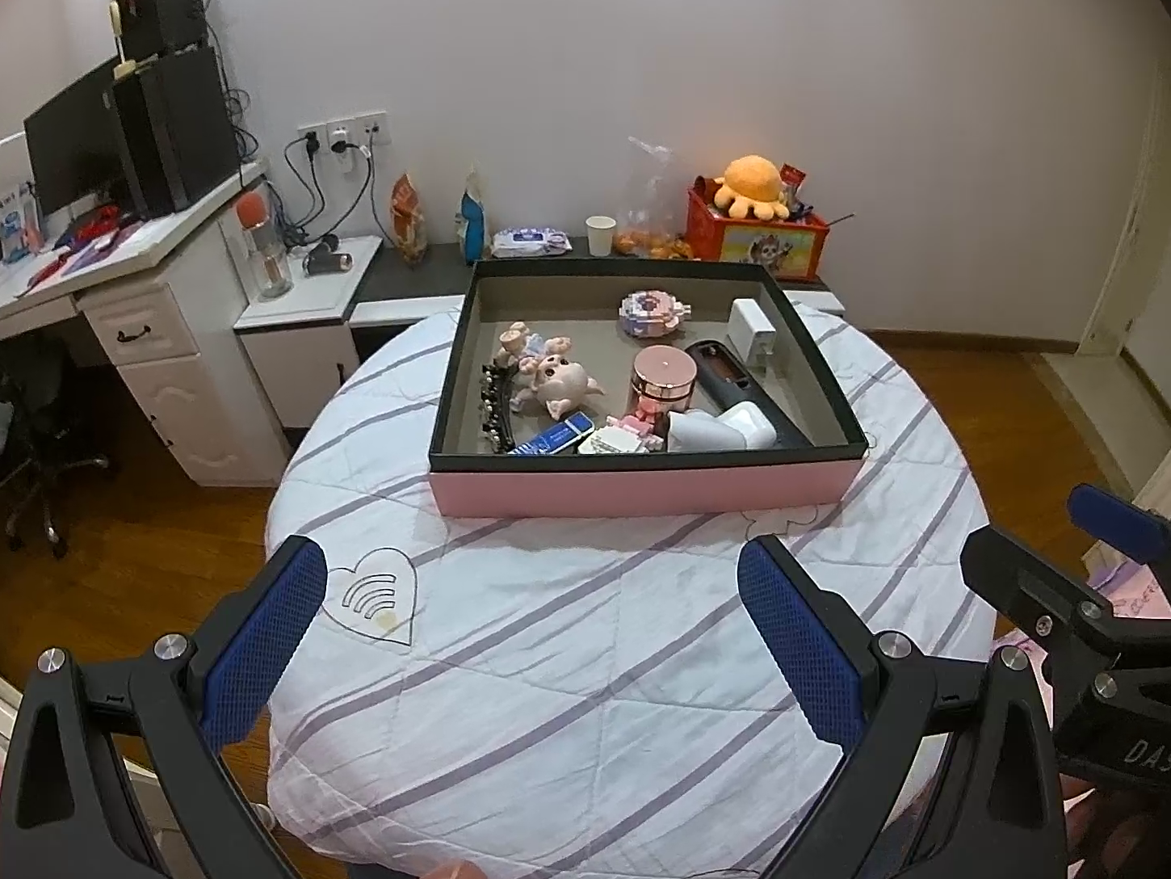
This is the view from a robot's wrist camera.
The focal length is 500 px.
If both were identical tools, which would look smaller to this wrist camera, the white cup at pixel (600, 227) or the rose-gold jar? the white cup
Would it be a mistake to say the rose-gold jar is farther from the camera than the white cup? yes
